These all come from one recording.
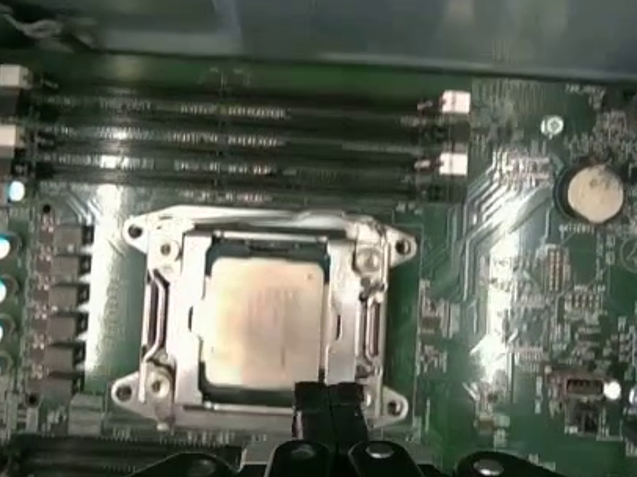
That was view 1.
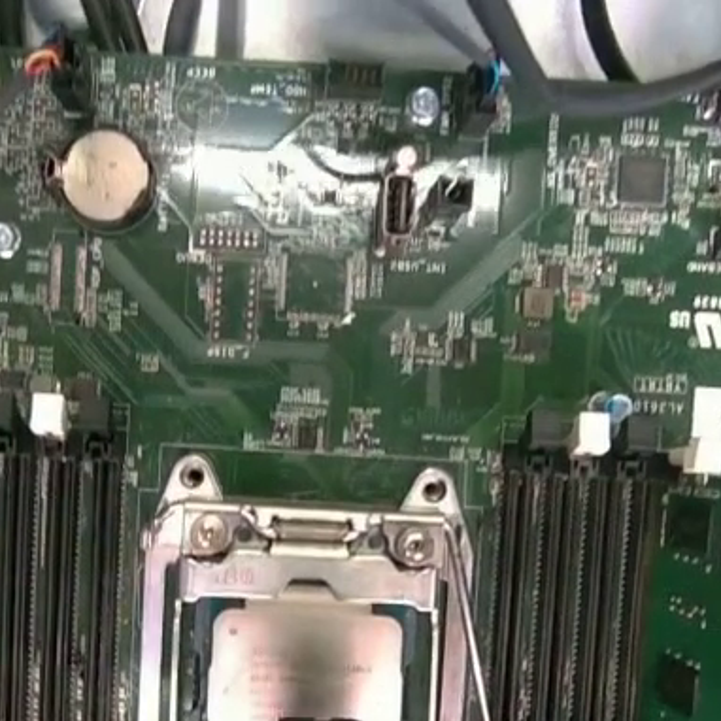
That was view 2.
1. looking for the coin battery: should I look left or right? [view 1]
Right
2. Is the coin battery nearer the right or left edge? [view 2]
Left
